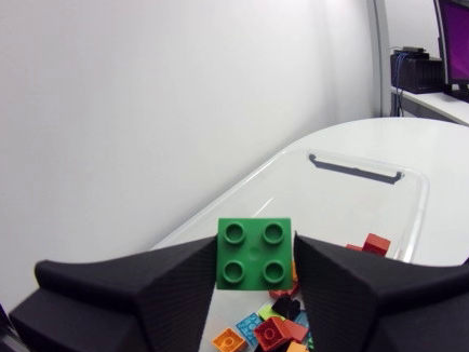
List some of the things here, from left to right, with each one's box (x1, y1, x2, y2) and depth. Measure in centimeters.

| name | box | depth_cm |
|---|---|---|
| blue toy brick | [236, 313, 263, 347] | 26.9 |
| red toy brick | [254, 316, 291, 352] | 23.3 |
| orange toy brick | [283, 320, 309, 343] | 24.1 |
| orange toy brick | [362, 233, 391, 256] | 26.1 |

